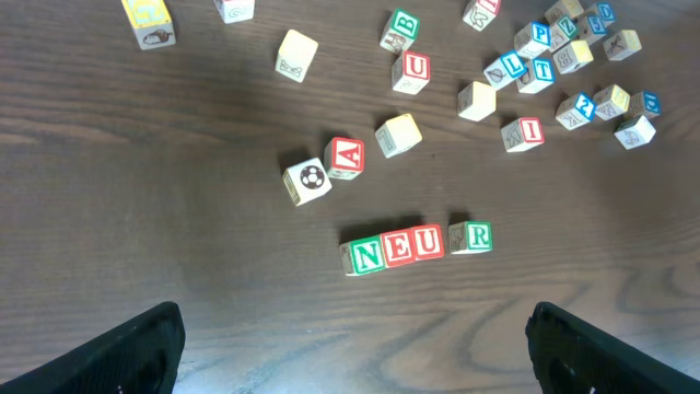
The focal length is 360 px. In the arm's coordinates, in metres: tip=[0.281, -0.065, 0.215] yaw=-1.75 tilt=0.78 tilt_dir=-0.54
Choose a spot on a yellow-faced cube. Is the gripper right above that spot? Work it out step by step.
Yellow-faced cube: at (477, 96)
Going straight down, the gripper lands at: (262, 301)
Error right in the picture ≈ 0.207 m
Error up in the picture ≈ 0.215 m
Picture right, in the arm's axes = (cos(yaw), sin(yaw)) = (cos(-1.75), sin(-1.75)) = (-0.178, -0.984)
Picture up, in the arm's axes = (-sin(yaw), cos(yaw)) = (0.984, -0.178)
Move = error right · picture right + error up · picture up = 0.207 · (-0.178, -0.984) + 0.215 · (0.984, -0.178) = (0.175, -0.242) m
Goal = tip + move = (0.281, -0.065) + (0.175, -0.242) = (0.456, -0.307) m
Distance to move = √(0.175² + (-0.242)²) = 0.299 m
Lined up (within 0.02 m)? 0.299 ≥ 0.02, so no
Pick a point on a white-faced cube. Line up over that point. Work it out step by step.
White-faced cube: at (536, 80)
Going straight down, the gripper lands at: (262, 301)
Error right in the picture ≈ 0.298 m
Error up in the picture ≈ 0.257 m
Picture right, in the arm's axes = (cos(yaw), sin(yaw)) = (cos(-1.75), sin(-1.75)) = (-0.178, -0.984)
Picture up, in the arm's axes = (-sin(yaw), cos(yaw)) = (0.984, -0.178)
Move = error right · picture right + error up · picture up = 0.298 · (-0.178, -0.984) + 0.257 · (0.984, -0.178) = (0.200, -0.339) m
Goal = tip + move = (0.281, -0.065) + (0.200, -0.339) = (0.481, -0.404) m
Distance to move = √(0.200² + (-0.339)²) = 0.394 m
Lined up to begin with (within 0.02 m)? 0.394 ≥ 0.02, so no
